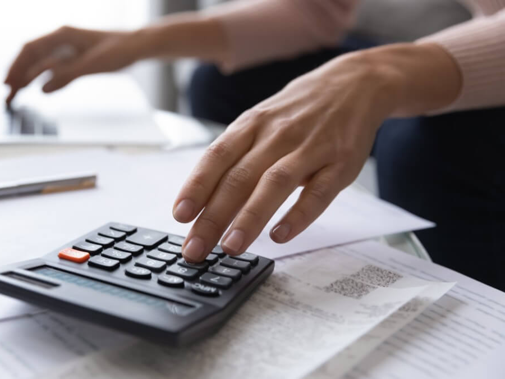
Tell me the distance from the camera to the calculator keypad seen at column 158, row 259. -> ~0.417 m
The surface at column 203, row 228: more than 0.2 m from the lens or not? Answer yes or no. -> Yes
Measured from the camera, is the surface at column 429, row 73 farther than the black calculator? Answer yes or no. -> Yes
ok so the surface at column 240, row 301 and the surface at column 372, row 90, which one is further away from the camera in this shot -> The surface at column 372, row 90
